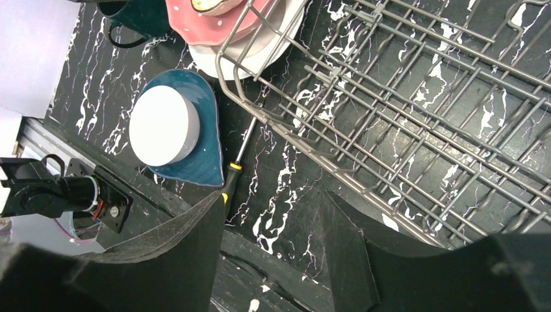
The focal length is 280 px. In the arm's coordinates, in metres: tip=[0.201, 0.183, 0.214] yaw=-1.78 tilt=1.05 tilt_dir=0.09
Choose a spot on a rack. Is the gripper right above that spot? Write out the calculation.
Rack: pixel (416, 113)
Spot straight below the gripper: (350, 190)
Error right in the picture: about 0.072 m
Error up in the picture: about 0.083 m
Picture right, in the arm's axes = (cos(yaw), sin(yaw)) = (cos(-1.78), sin(-1.78)) = (-0.208, -0.978)
Picture up, in the arm's axes = (-sin(yaw), cos(yaw)) = (0.978, -0.208)
Move = error right * picture right + error up * picture up = 0.072 * (-0.208, -0.978) + 0.083 * (0.978, -0.208) = (0.066, -0.088) m
Goal = tip + move = (0.201, 0.183) + (0.066, -0.088) = (0.267, 0.095) m
Length of the move = sqrt(0.066^2 + (-0.088)^2) = 0.110 m
Lined up (within 0.02 m)? 0.110 >= 0.02, so no
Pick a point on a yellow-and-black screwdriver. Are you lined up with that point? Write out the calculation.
Yellow-and-black screwdriver: pixel (234, 167)
Spot straight below the gripper: (350, 190)
Error right in the picture: about -0.151 m
Error up in the picture: about 0.031 m
Picture right, in the arm's axes = (cos(yaw), sin(yaw)) = (cos(-1.78), sin(-1.78)) = (-0.208, -0.978)
Picture up, in the arm's axes = (-sin(yaw), cos(yaw)) = (0.978, -0.208)
Move = error right * picture right + error up * picture up = -0.151 * (-0.208, -0.978) + 0.031 * (0.978, -0.208) = (0.062, 0.141) m
Goal = tip + move = (0.201, 0.183) + (0.062, 0.141) = (0.263, 0.324) m
Length of the move = sqrt(0.062^2 + 0.141^2) = 0.154 m
Lined up (within 0.02 m)? 0.154 >= 0.02, so no
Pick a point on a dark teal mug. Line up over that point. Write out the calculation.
Dark teal mug: pixel (136, 14)
Spot straight below the gripper: (350, 190)
Error right in the picture: about -0.291 m
Error up in the picture: about 0.261 m
Picture right, in the arm's axes = (cos(yaw), sin(yaw)) = (cos(-1.78), sin(-1.78)) = (-0.208, -0.978)
Picture up, in the arm's axes = (-sin(yaw), cos(yaw)) = (0.978, -0.208)
Move = error right * picture right + error up * picture up = -0.291 * (-0.208, -0.978) + 0.261 * (0.978, -0.208) = (0.316, 0.230) m
Goal = tip + move = (0.201, 0.183) + (0.316, 0.230) = (0.517, 0.413) m
Length of the move = sqrt(0.316^2 + 0.230^2) = 0.391 m
Lined up to begin with (within 0.02 m)? 0.391 >= 0.02, so no
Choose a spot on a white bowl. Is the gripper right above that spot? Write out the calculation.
White bowl: pixel (165, 127)
Spot straight below the gripper: (350, 190)
Error right in the picture: about -0.233 m
Error up in the picture: about 0.086 m
Picture right, in the arm's axes = (cos(yaw), sin(yaw)) = (cos(-1.78), sin(-1.78)) = (-0.208, -0.978)
Picture up, in the arm's axes = (-sin(yaw), cos(yaw)) = (0.978, -0.208)
Move = error right * picture right + error up * picture up = -0.233 * (-0.208, -0.978) + 0.086 * (0.978, -0.208) = (0.133, 0.210) m
Goal = tip + move = (0.201, 0.183) + (0.133, 0.210) = (0.334, 0.393) m
Length of the move = sqrt(0.133^2 + 0.210^2) = 0.249 m
Lined up (within 0.02 m)? 0.249 >= 0.02, so no
